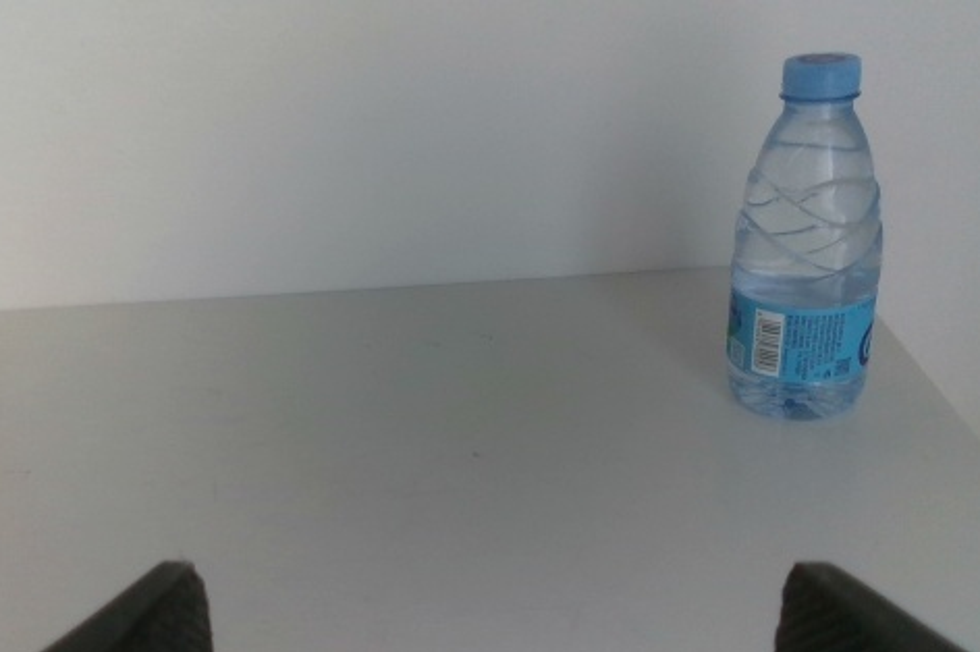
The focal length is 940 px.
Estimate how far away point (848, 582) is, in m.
0.11
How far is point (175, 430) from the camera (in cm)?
50.1
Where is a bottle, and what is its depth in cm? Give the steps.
Pixel: (808, 219)
Opposite edges: (790, 418), (826, 55)
Size in the image = √((826 - 790)² + (418 - 55)²) = 365 px
Physical size ≈ 16.4 cm
Depth = focal length · physical size / size in the image = 940 · 16.4 / 365 = 42.2 cm
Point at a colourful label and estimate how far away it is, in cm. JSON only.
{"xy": [800, 345], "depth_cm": 42.1}
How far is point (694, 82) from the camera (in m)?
0.58
